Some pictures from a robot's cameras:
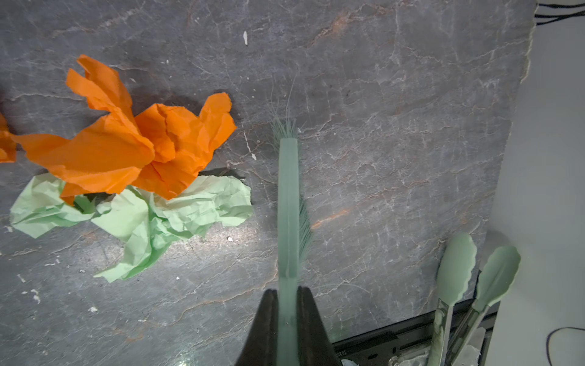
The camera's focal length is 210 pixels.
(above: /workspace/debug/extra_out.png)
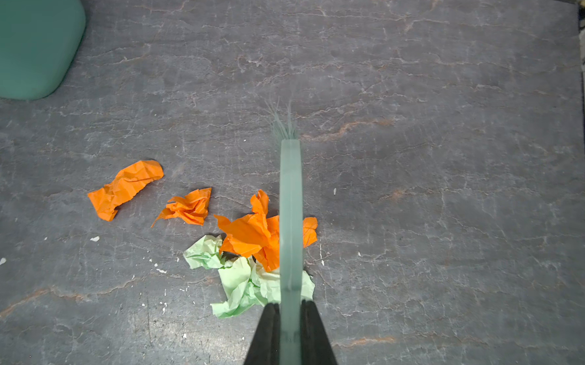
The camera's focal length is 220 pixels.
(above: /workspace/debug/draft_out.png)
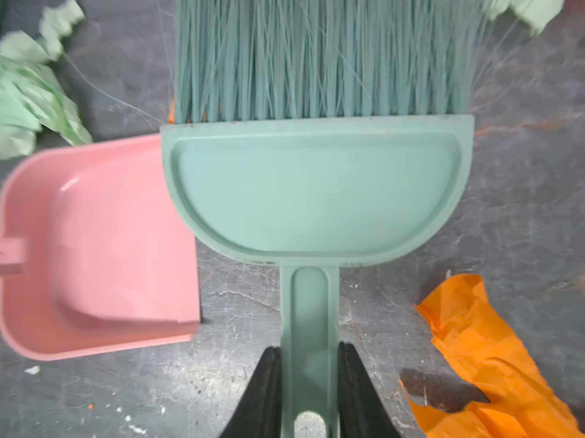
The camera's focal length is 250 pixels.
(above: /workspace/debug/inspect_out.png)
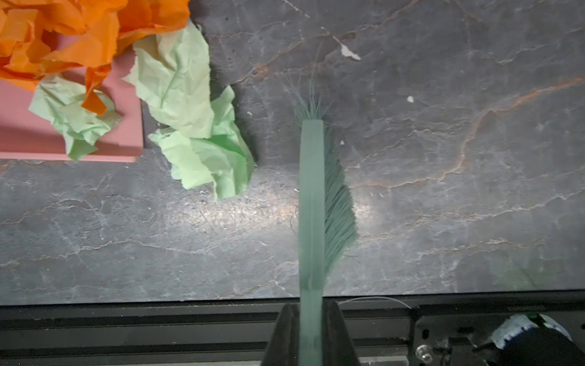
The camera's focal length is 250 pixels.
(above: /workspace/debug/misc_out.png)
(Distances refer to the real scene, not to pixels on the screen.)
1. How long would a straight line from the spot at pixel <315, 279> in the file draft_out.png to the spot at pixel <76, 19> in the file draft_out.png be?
19.7 in
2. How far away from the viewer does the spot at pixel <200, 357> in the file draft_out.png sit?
10.1 in
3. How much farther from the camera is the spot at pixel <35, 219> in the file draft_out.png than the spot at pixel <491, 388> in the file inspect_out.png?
5.5 in
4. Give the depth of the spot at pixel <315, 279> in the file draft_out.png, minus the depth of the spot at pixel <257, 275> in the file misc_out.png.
2.3 in
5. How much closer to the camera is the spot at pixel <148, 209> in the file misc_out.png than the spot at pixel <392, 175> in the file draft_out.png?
4.0 in
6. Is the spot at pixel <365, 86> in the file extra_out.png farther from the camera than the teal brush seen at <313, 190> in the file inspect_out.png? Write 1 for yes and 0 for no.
1
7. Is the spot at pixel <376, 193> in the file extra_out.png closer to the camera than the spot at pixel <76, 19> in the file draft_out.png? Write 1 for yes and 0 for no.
1
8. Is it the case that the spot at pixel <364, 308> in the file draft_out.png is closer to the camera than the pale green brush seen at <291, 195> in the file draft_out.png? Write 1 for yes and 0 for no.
0
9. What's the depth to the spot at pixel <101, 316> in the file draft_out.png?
10.4 in
